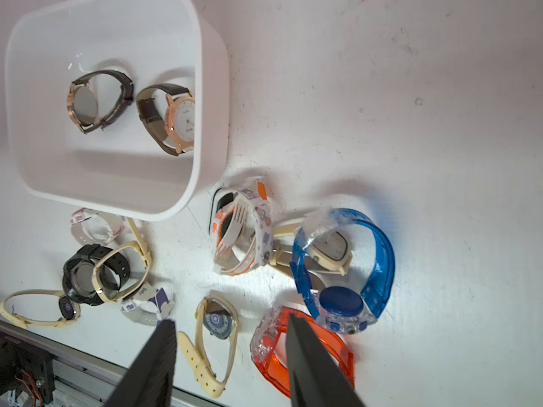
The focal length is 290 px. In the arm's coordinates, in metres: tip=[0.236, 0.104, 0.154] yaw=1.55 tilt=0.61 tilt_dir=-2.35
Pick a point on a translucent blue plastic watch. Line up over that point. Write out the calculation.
Translucent blue plastic watch: at (382, 257)
Where the gripper would land: (313, 244)
Gap right in the picture ≈ 0.041 m
Gap up in the picture ≈ -0.011 m
Picture right, in the arm's axes = (cos(yaw), sin(yaw)) = (cos(1.55), sin(1.55)) = (0.021, 1.000)
Picture up, in the arm's axes = (-sin(yaw), cos(yaw)) = (-1.000, 0.021)
Move = gap right · picture right + gap up · picture up = 0.041 · (0.021, 1.000) + (-0.011) · (-1.000, 0.021) = (0.012, 0.041) m
Goal = tip + move = (0.236, 0.104) + (0.012, 0.041) = (0.248, 0.145) m
Length of the move = √(0.012² + 0.041²) = 0.043 m
Lined up before the move (within 0.02 m)? 0.043 ≥ 0.02, so no
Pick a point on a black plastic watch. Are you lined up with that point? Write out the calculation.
Black plastic watch: at (80, 283)
Where the gripper would land: (313, 244)
Gap right in the picture ≈ -0.267 m
Gap up in the picture ≈ -0.086 m
Picture right, in the arm's axes = (cos(yaw), sin(yaw)) = (cos(1.55), sin(1.55)) = (0.021, 1.000)
Picture up, in the arm's axes = (-sin(yaw), cos(yaw)) = (-1.000, 0.021)
Move = gap right · picture right + gap up · picture up = -0.267 · (0.021, 1.000) + (-0.086) · (-1.000, 0.021) = (0.080, -0.269) m
Goal = tip + move = (0.236, 0.104) + (0.080, -0.269) = (0.316, -0.165) m
Length of the move = √(0.080² + (-0.269)²) = 0.281 m
Lined up (within 0.02 m)? 0.281 ≥ 0.02, so no
